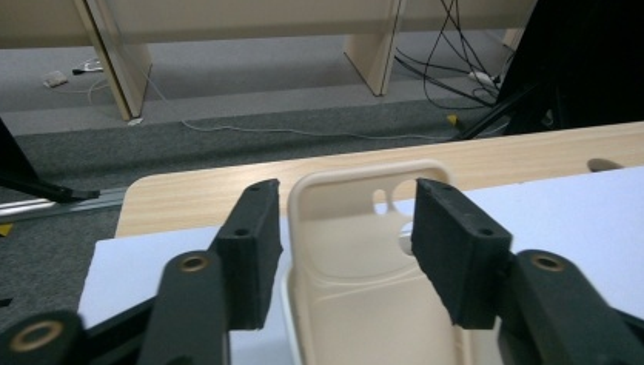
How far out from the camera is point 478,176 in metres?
0.311

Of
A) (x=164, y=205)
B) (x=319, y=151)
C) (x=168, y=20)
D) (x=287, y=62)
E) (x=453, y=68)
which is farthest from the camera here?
(x=287, y=62)

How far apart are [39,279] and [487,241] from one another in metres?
1.253

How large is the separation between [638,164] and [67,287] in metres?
1.215

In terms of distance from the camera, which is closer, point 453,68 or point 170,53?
point 453,68

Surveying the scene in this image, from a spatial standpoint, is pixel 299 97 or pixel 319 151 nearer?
pixel 319 151

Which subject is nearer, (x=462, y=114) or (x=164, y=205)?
(x=164, y=205)

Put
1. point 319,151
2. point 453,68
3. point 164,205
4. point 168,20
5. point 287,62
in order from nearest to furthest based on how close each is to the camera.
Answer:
point 164,205, point 168,20, point 319,151, point 453,68, point 287,62

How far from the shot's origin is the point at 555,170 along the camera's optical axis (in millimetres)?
294

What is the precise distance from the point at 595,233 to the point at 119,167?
4.715 feet

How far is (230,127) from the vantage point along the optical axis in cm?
139.4

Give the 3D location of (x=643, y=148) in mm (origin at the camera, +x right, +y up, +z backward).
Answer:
(279, 29, -291)

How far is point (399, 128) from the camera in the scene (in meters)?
1.225

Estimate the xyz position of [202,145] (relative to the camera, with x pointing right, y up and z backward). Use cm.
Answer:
(-47.8, 14.8, -132.6)

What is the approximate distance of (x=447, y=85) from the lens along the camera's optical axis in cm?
141.0

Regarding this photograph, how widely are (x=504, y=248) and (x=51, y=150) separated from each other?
1.816 meters

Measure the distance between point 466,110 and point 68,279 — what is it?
1.440 metres

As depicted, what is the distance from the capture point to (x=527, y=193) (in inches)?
11.19

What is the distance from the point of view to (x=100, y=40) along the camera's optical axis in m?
1.051

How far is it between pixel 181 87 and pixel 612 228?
1800 mm

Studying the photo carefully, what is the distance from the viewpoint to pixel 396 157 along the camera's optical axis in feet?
1.177

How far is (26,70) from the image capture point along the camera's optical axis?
168.8cm

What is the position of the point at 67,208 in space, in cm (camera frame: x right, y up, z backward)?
(-86.6, -8.9, -111.4)
